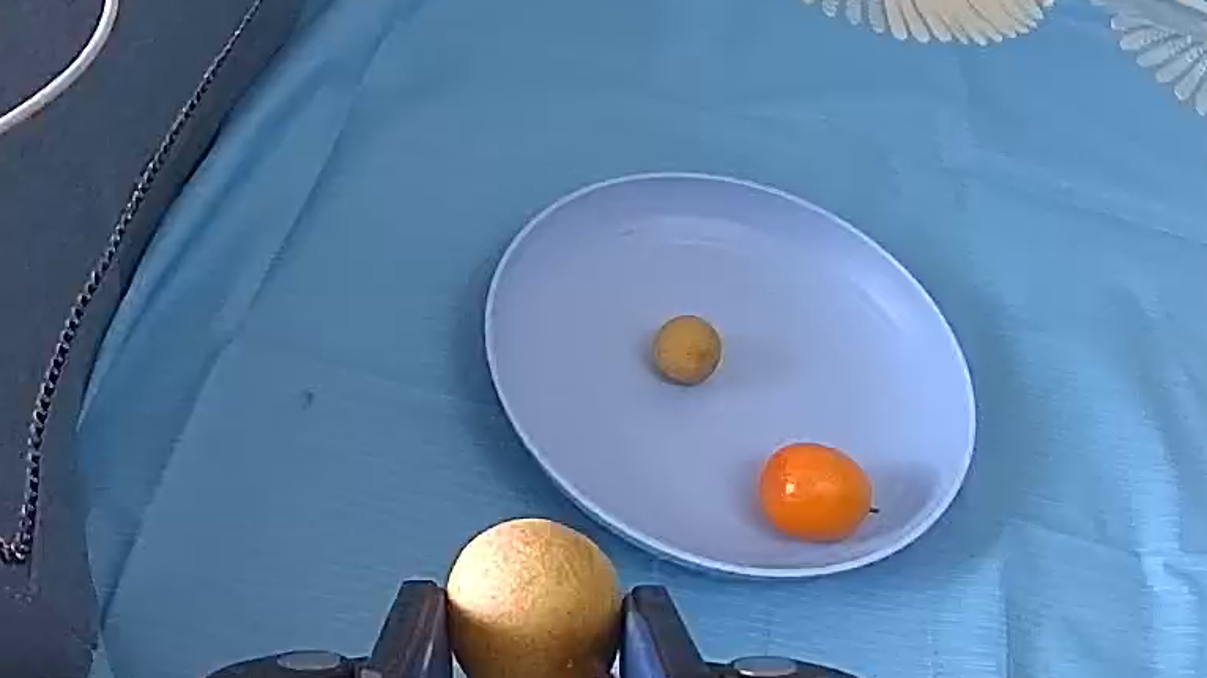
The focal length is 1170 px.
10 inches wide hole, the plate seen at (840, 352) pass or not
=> Yes.
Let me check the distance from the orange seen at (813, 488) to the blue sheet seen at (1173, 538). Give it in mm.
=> About 182 millimetres.
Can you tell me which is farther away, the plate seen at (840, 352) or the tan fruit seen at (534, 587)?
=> The plate.
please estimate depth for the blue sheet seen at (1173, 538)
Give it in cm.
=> About 44.6 centimetres.
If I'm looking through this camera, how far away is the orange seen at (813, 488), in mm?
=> About 406 millimetres.
